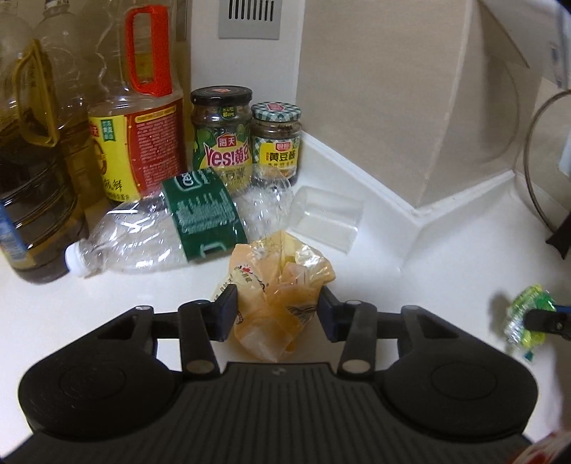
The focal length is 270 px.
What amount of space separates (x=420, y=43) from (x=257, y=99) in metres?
0.220

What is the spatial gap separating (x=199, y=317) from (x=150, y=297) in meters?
0.135

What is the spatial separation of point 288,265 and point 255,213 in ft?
0.496

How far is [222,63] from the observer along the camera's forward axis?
271mm

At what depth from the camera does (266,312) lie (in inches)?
5.43

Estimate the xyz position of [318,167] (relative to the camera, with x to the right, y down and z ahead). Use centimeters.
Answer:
(4.9, -7.3, 32.1)

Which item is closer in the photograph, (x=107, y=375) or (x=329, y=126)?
(x=107, y=375)

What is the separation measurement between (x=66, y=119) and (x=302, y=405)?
32.1 cm

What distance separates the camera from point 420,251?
24.7 centimetres

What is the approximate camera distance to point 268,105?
11.51 inches

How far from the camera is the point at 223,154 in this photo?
0.267 meters

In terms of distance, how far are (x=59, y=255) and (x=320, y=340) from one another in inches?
9.56

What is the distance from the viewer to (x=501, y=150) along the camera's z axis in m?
0.286

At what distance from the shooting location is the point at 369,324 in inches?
3.28

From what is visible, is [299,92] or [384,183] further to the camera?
[299,92]

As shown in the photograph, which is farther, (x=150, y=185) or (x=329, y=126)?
(x=329, y=126)

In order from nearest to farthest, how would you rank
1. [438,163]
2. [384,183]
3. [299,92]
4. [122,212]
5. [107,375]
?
1. [107,375]
2. [438,163]
3. [122,212]
4. [384,183]
5. [299,92]

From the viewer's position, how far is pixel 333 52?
0.253 m

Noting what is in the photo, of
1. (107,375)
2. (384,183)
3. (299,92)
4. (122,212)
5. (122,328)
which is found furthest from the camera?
(299,92)

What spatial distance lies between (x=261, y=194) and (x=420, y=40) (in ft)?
0.783

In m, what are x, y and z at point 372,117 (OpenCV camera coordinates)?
(0.093, -0.109, 0.239)

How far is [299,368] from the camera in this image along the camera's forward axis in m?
0.061

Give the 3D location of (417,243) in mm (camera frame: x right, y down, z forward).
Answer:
(132, 16, 230)
